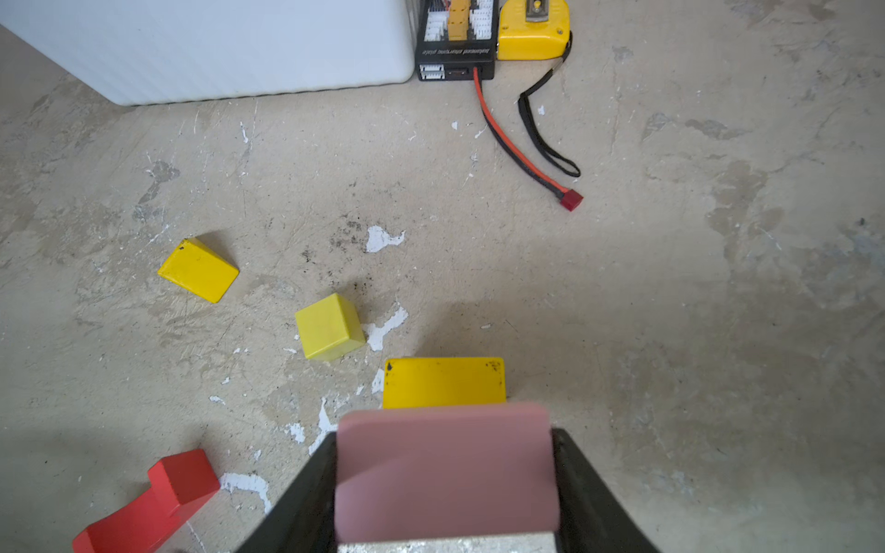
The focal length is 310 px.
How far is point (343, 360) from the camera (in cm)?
21.7
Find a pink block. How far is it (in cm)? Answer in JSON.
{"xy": [446, 473], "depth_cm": 8.9}
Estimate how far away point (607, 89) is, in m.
0.254
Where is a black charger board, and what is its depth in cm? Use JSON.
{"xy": [454, 40], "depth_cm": 26.7}
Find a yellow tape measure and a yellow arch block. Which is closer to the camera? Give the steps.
Yellow tape measure: pixel (533, 32), depth ≈ 25.2 cm
Yellow arch block: pixel (444, 382), depth ≈ 14.7 cm
Comparison: 14.7 < 25.2
Answer: yellow arch block
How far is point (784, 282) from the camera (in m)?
0.197
